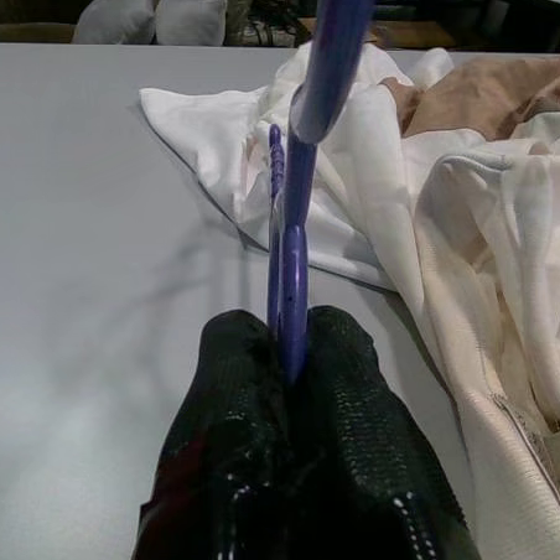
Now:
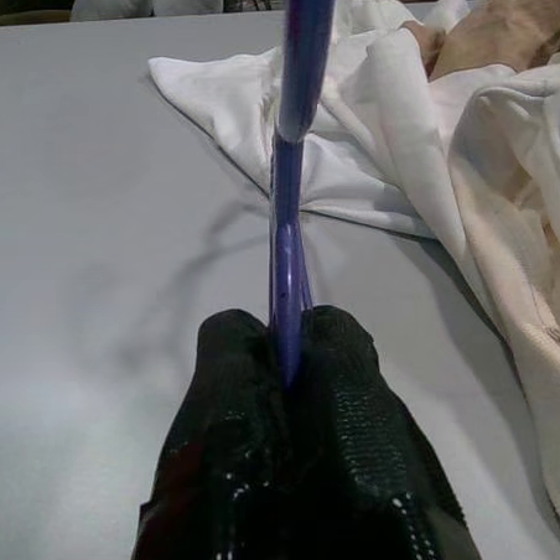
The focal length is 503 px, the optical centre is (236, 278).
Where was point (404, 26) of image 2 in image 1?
[383, 83]
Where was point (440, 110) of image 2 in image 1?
[410, 168]
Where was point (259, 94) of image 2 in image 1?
[244, 133]
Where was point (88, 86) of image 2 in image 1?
[79, 110]
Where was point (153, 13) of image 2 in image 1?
[155, 35]
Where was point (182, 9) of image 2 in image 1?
[184, 34]
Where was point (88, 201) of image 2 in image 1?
[64, 229]
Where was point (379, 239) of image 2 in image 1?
[346, 287]
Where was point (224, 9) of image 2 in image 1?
[225, 38]
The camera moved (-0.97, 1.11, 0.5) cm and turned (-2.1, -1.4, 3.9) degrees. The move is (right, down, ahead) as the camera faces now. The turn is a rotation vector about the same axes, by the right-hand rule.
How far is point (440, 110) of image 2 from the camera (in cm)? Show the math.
Same point in image 1: (410, 168)
Lens distortion: small
Corrected for the turn = (410, 168) rotated by (2.1, 1.4, -3.9) degrees = (417, 135)
Parallax in y = 135 - 110 = 25 px
Pixels from centre = 135 - 278 = -143 px
Depth = (focal length * move down - pixels from centre * move ahead) / parallax = (503 * 1.11 - (-143) * 0.5) / 25 = (558.33 - (-71.5)) / 25 = 629.83 / 25 = 25.2 cm
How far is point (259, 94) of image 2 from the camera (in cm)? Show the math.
Same point in image 1: (244, 133)
Lens distortion: small
Corrected for the turn = (244, 133) rotated by (2.1, 1.4, -3.9) degrees = (246, 112)
Parallax in y = 112 - 94 = 18 px
Pixels from centre = 112 - 278 = -166 px
Depth = (focal length * move down - pixels from centre * move ahead) / parallax = (503 * 1.11 - (-166) * 0.5) / 18 = (558.33 - (-83)) / 18 = 641.33 / 18 = 35.6 cm
